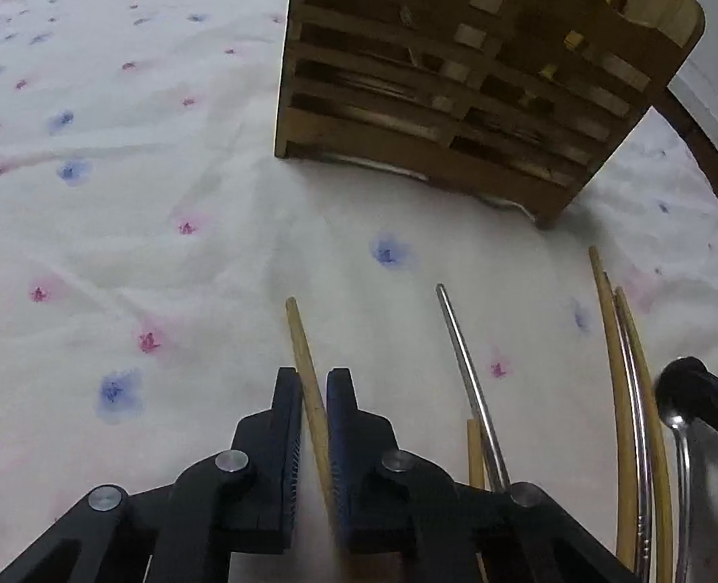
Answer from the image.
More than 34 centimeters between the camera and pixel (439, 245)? No
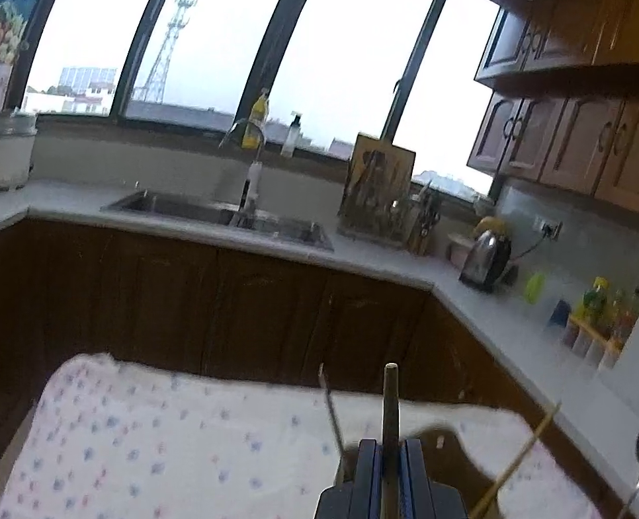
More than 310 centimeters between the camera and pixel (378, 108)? No
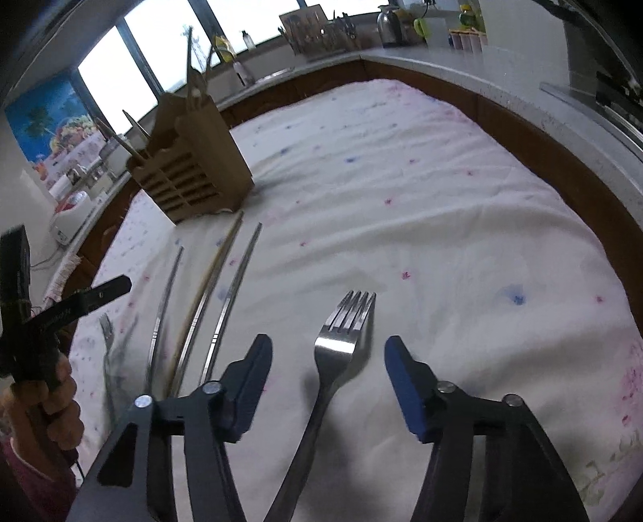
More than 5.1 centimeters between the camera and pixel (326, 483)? Yes
